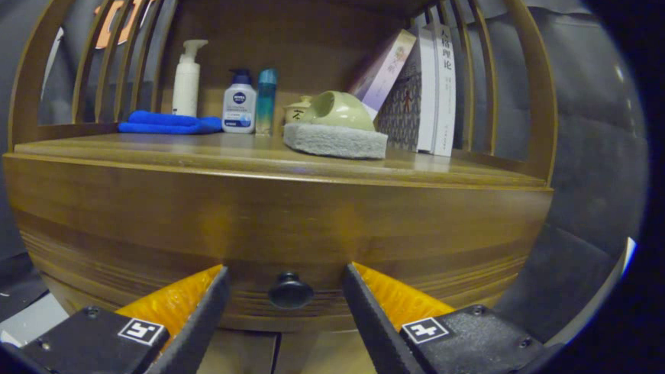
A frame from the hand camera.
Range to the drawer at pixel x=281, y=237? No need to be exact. 14 centimeters
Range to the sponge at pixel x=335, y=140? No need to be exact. 17 centimeters
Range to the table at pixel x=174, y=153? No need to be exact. 12 centimeters
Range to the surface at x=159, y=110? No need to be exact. 38 centimeters
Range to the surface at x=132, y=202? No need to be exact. 11 centimeters
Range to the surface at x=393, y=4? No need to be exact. 37 centimeters
